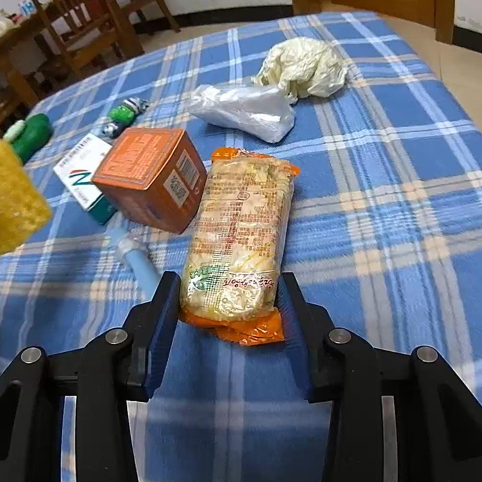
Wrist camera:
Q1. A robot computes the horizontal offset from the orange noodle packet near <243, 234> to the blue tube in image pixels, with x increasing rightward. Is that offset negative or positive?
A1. Negative.

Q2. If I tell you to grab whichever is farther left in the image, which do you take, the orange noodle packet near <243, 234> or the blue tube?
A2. The blue tube.

